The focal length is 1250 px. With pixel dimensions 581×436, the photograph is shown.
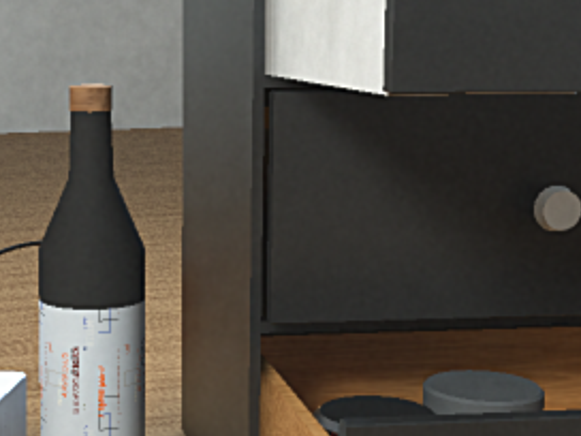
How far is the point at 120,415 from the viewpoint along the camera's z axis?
2.828ft

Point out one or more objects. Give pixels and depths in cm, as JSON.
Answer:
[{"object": "bottle", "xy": [92, 298], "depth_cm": 84.1}]

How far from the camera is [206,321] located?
93.5 centimetres

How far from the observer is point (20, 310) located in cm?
148.8

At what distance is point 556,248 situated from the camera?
80.5cm

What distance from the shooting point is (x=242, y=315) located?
2.624 feet

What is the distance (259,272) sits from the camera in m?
0.774

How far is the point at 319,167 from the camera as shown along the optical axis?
76.1 cm
